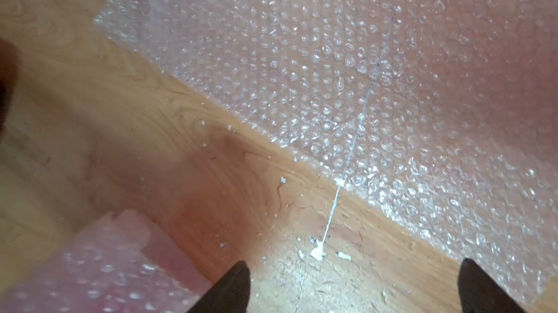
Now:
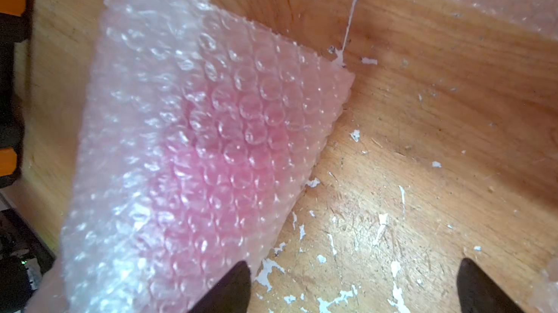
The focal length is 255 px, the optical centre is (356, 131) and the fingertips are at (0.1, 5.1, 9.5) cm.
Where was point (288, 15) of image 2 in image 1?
[277, 202]
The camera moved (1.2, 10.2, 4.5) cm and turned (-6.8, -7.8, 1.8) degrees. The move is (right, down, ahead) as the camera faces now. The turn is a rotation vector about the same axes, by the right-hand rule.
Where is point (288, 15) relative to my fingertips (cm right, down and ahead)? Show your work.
In image 1: (277, 202)
Lens distortion: small, but non-square pixels can throw off triangulation
Estimated depth ≈ 16.9 cm
Right of the camera ≈ -4.6 cm
Down from the camera ≈ -7.2 cm
Offset = (right, down, depth) - fingertips = (-4.6, -7.2, 16.9) - (0.1, 5.1, 9.5) = (-4.7, -12.3, 7.4) cm
Between the fingers? no
